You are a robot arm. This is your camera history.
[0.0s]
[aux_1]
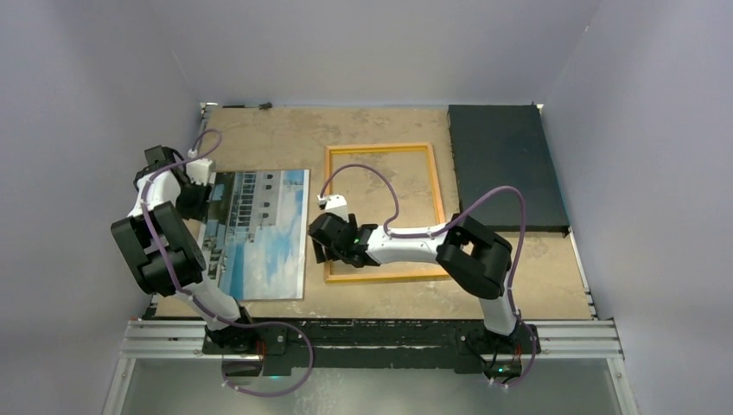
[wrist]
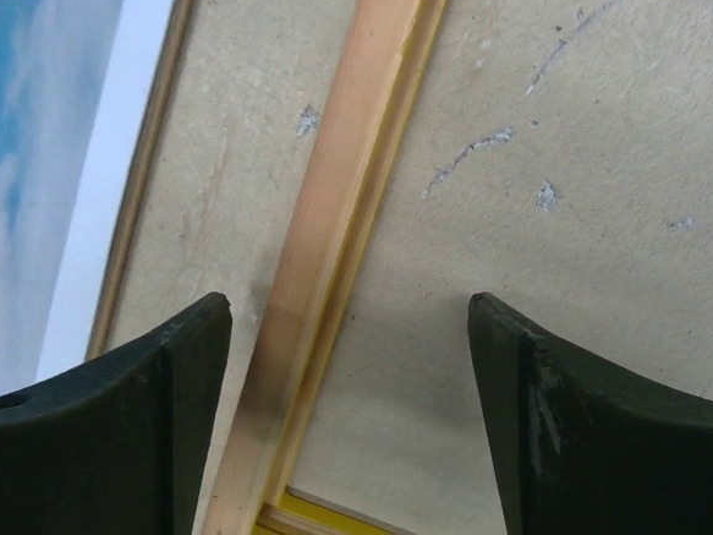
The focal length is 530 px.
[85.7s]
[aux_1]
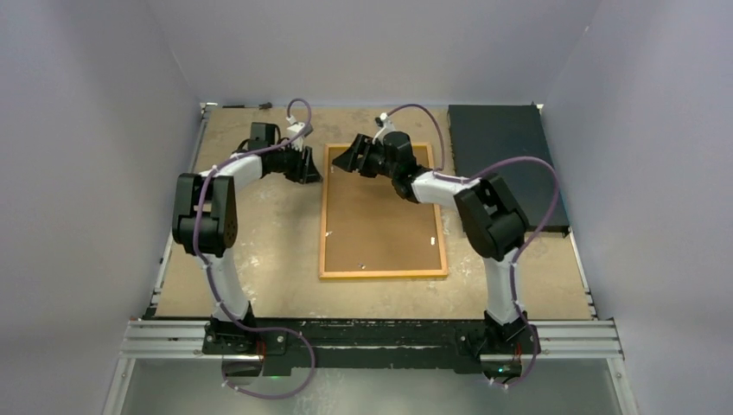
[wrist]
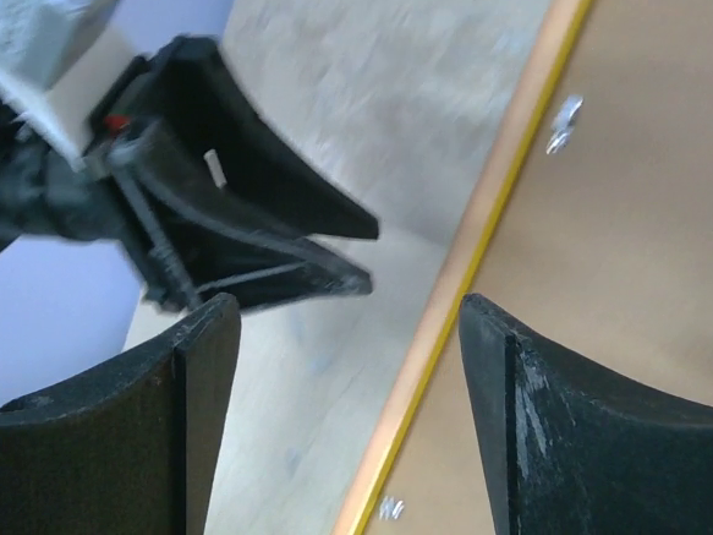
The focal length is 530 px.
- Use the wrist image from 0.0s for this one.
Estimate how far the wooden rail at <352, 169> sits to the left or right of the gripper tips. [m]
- right 0.001 m
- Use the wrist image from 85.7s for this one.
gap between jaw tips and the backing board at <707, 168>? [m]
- 0.149 m
